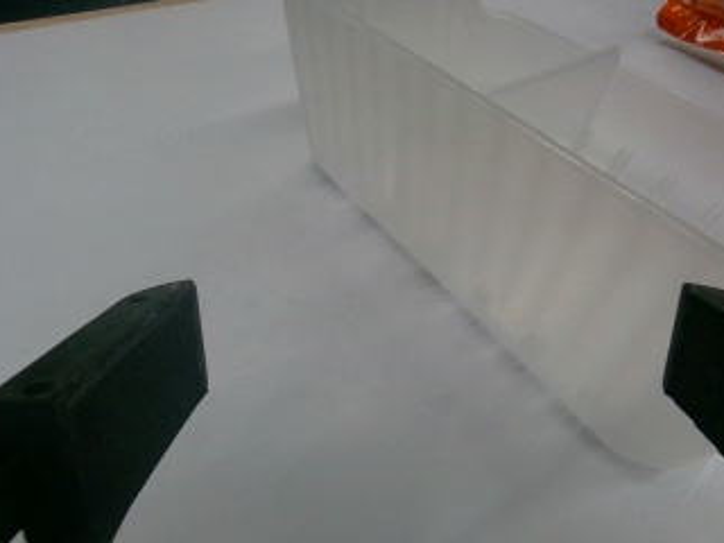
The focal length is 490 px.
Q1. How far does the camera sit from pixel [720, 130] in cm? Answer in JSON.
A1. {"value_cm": 20.9}

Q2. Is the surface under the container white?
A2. Yes, it looks white.

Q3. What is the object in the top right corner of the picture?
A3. Something shiny and orange, like a plastic package.

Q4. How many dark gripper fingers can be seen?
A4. Two.

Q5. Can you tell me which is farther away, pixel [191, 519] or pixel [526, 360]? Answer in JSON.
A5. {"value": "pixel [526, 360]"}

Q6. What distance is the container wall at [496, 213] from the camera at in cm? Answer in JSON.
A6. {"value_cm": 14.8}

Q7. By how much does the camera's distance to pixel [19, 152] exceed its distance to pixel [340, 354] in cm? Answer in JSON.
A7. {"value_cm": 7.4}

